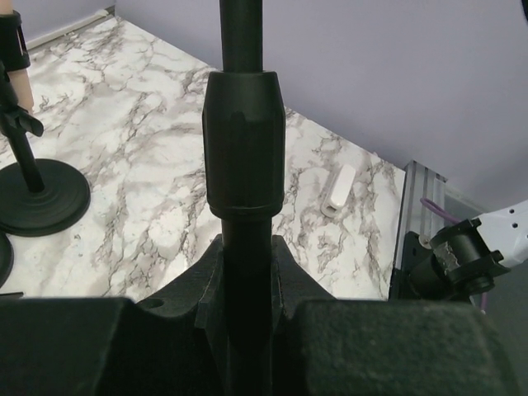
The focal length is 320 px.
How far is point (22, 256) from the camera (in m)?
0.36
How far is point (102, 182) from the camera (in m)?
0.45
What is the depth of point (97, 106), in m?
0.53
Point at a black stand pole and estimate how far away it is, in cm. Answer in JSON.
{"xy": [244, 119], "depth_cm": 8.8}
